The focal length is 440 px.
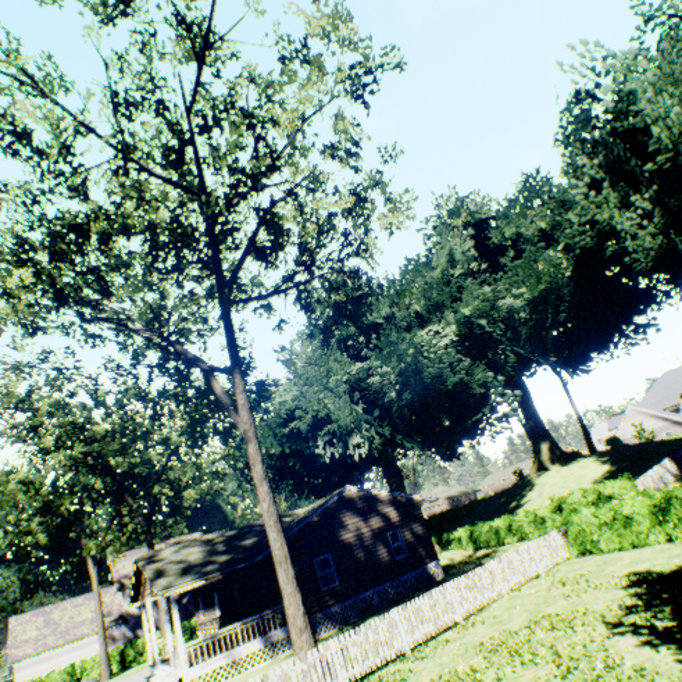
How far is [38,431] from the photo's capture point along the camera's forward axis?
131 feet

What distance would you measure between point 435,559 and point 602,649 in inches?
725

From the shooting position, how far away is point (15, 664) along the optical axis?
1698 inches

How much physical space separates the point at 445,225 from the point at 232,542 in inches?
1499

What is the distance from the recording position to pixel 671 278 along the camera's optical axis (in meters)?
23.1

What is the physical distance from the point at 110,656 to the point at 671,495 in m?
42.3

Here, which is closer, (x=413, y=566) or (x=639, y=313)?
(x=413, y=566)

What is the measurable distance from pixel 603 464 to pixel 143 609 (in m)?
37.1

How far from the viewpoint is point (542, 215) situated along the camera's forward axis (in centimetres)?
4170

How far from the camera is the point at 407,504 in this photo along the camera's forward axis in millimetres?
27341

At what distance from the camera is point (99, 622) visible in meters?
35.1

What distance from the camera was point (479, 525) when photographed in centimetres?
3265

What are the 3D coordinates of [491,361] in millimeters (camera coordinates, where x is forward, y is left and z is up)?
(39496, -13593, -1973)

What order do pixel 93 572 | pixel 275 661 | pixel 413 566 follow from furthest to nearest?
1. pixel 93 572
2. pixel 413 566
3. pixel 275 661

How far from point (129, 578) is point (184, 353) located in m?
46.6

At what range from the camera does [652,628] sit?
30.3 ft

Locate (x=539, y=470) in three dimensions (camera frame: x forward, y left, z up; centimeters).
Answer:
(4454, -2070, -1350)

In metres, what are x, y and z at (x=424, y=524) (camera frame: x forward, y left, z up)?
(27.17, -5.31, -11.64)

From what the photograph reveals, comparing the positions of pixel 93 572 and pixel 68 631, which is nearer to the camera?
pixel 93 572

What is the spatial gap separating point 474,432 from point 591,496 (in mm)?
10840

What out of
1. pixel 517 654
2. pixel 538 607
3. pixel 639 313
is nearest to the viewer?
pixel 517 654

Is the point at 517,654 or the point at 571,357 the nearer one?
the point at 517,654

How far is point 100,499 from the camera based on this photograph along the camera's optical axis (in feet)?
126
